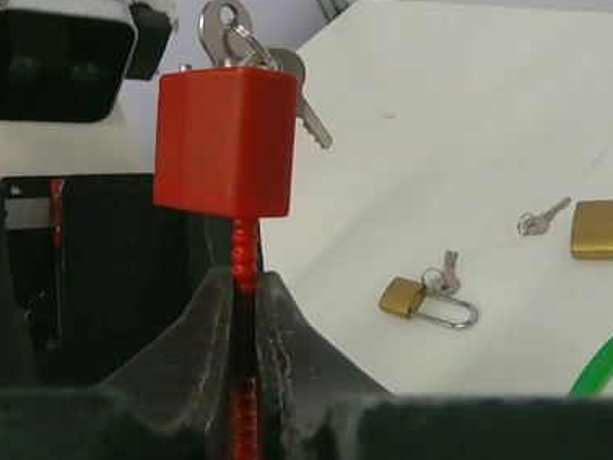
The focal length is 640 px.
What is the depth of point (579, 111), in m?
0.553
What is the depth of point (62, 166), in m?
0.201
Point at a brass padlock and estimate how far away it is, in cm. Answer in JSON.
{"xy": [607, 225], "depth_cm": 43.6}
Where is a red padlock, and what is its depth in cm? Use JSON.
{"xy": [223, 160], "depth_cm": 12.6}
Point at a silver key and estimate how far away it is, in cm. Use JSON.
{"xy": [530, 225], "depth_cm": 48.7}
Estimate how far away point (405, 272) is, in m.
0.519
